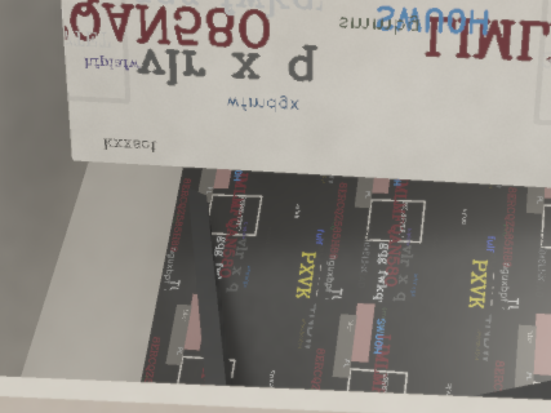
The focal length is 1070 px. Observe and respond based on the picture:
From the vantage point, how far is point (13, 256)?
43.2 centimetres

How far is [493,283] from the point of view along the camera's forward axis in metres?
0.38

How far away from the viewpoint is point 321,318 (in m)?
0.39

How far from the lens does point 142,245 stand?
472 mm
